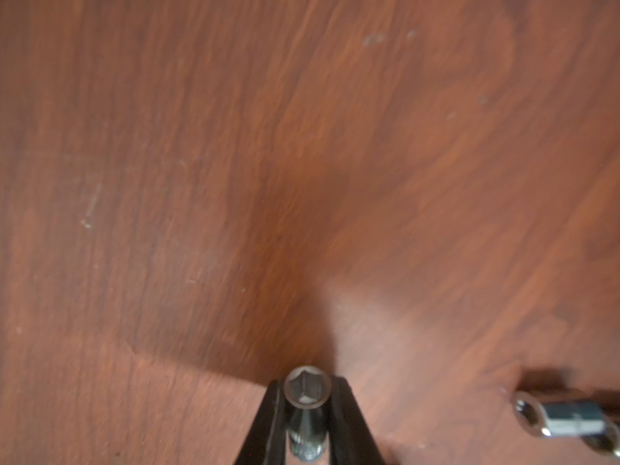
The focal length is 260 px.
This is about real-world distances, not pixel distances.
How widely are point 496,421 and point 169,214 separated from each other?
0.16 meters

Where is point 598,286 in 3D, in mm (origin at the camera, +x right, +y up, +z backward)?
(111, -20, -99)

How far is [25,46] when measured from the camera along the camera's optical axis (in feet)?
0.21

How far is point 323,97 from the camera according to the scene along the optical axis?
2.84 inches

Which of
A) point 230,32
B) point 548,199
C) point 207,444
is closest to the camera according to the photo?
point 230,32

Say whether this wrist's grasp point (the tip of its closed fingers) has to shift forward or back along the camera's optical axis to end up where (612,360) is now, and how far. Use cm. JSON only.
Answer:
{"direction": "forward", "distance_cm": 1.8}

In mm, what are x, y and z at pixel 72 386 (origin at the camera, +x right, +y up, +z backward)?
(-87, -53, -94)

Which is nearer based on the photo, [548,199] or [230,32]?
[230,32]

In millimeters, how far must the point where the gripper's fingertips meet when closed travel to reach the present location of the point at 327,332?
18

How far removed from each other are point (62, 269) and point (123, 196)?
0.102 feet

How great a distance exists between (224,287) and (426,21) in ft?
0.30

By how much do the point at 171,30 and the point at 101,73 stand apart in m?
0.02

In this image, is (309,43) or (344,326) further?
(344,326)

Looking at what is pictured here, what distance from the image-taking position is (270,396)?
0.08 m

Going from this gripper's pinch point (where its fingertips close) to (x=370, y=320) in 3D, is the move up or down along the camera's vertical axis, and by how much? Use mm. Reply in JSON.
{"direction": "up", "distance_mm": 21}

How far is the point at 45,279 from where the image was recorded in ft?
0.27

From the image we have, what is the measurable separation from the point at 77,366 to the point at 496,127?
0.16 meters

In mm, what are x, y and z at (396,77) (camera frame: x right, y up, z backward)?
(24, 40, -72)

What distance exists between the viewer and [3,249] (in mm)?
78

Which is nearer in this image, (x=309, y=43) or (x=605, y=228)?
(x=309, y=43)

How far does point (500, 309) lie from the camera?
99 millimetres

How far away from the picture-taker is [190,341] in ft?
0.30

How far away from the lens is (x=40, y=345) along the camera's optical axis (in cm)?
8.9

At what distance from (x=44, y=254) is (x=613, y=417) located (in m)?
0.23

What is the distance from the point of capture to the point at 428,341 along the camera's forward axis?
0.331 ft

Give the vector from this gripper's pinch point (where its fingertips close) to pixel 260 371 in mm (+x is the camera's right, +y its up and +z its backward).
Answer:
(-19, 2, -4)

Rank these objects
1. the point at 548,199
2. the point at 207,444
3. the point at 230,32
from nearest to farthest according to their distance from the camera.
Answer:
the point at 230,32, the point at 548,199, the point at 207,444
